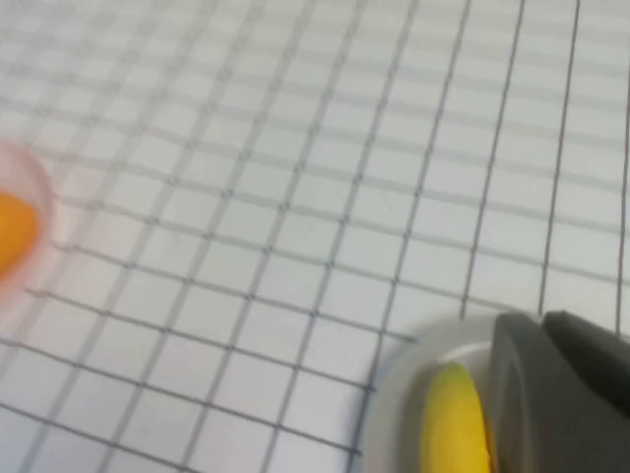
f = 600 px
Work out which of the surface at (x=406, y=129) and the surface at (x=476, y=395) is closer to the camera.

surface at (x=476, y=395)

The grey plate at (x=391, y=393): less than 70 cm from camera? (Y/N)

Y

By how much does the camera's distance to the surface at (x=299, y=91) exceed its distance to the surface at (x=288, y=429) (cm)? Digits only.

17.9

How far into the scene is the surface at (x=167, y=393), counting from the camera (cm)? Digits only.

40.4

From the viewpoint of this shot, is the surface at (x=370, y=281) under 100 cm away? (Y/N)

Y

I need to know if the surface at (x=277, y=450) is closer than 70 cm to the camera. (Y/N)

Y

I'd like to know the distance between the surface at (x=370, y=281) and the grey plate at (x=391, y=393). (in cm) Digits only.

9.5

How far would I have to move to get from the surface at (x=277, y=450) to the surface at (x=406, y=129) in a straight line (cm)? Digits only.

29.2

